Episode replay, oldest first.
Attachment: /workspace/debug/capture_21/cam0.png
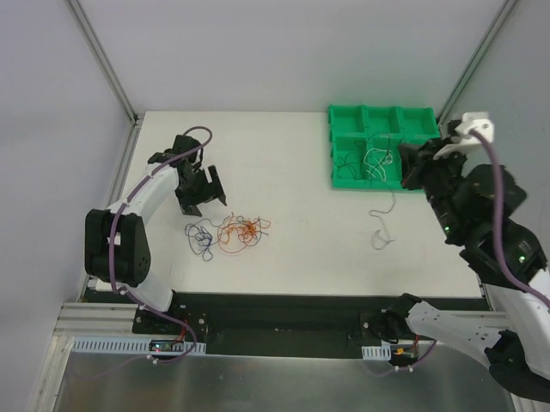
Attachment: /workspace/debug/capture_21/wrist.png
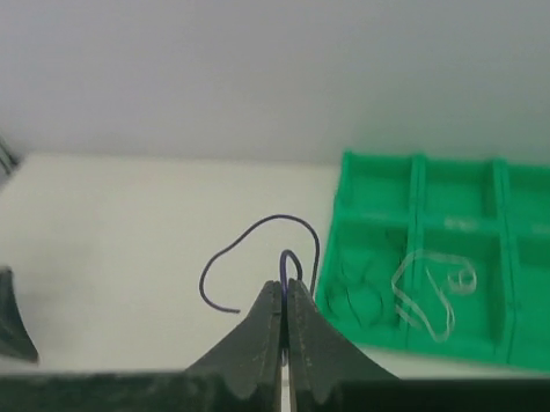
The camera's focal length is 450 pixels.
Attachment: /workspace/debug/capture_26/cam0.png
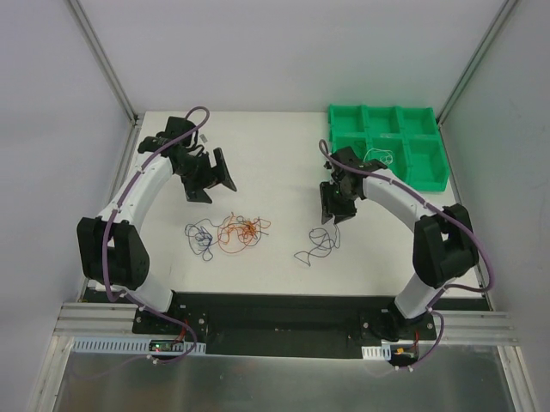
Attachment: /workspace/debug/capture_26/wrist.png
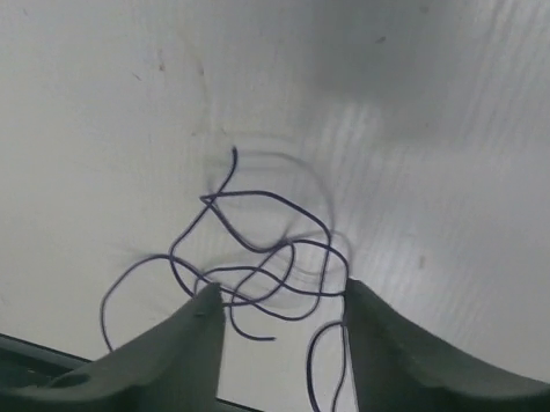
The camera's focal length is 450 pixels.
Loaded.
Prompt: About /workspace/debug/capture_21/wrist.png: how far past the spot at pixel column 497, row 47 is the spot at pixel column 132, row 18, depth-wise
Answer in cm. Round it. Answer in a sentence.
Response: The extra depth of the spot at pixel column 132, row 18 over the spot at pixel column 497, row 47 is 10 cm.

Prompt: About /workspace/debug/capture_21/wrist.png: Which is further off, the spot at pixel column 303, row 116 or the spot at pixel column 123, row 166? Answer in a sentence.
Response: Of the spot at pixel column 303, row 116 and the spot at pixel column 123, row 166, the camera is farther from the spot at pixel column 123, row 166.

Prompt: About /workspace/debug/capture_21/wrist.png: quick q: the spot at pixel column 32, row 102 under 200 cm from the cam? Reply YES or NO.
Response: YES

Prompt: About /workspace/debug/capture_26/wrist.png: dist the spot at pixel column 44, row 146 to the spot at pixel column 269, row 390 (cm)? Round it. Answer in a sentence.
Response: The actual distance between the spot at pixel column 44, row 146 and the spot at pixel column 269, row 390 is close to 20 cm.

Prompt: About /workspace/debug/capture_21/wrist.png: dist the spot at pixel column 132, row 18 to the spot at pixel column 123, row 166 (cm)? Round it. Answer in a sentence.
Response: In the real scene, the spot at pixel column 132, row 18 and the spot at pixel column 123, row 166 are separated by 31 cm, point to point.

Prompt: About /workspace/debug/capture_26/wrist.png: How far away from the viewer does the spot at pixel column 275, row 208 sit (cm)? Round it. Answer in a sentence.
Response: Measured from the camera, the spot at pixel column 275, row 208 is 21 cm away.

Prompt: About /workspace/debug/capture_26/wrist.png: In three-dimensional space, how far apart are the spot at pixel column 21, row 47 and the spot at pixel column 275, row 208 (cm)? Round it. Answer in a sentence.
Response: The segment joining the spot at pixel column 21, row 47 and the spot at pixel column 275, row 208 has a length of 13 cm.

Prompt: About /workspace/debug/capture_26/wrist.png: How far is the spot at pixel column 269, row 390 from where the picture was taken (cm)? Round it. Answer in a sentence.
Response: Seen from the camera, the spot at pixel column 269, row 390 lies at a depth of 30 cm.

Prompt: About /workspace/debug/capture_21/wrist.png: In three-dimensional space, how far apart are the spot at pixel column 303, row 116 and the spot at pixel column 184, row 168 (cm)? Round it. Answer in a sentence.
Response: The distance separating the spot at pixel column 303, row 116 and the spot at pixel column 184, row 168 is roughly 26 cm.

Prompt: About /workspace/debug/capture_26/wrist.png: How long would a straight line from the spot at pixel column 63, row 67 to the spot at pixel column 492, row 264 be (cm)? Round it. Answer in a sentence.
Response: The segment joining the spot at pixel column 63, row 67 and the spot at pixel column 492, row 264 has a length of 21 cm.

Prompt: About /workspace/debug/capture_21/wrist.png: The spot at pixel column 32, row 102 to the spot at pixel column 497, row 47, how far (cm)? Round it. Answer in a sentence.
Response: Going straight from the spot at pixel column 32, row 102 to the spot at pixel column 497, row 47 covers 82 cm.

